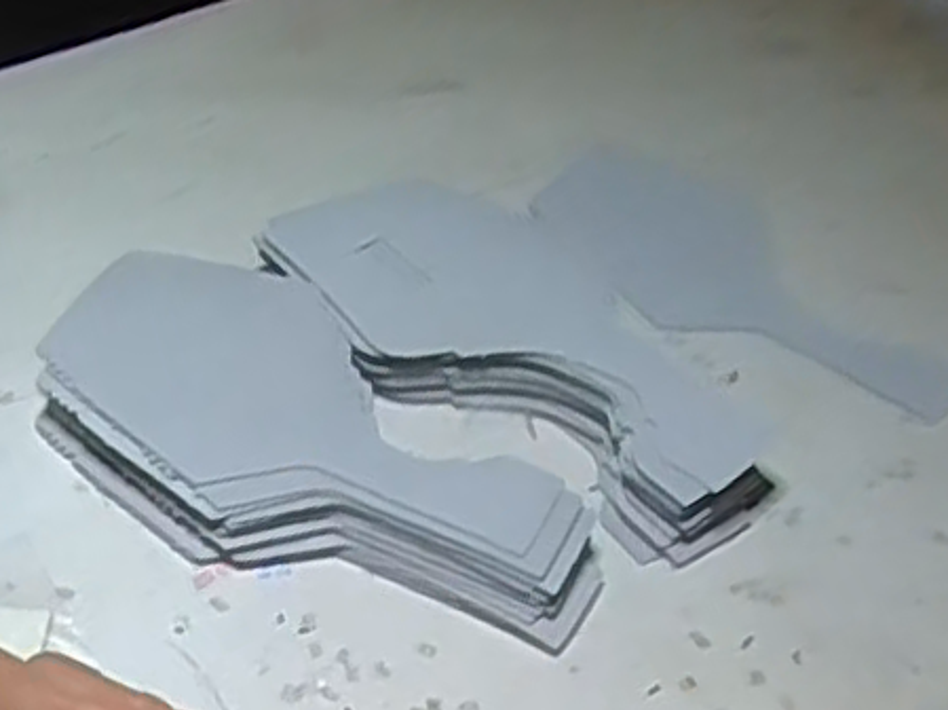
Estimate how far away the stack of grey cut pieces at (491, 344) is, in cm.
51.3
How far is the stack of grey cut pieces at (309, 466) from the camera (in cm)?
47.9
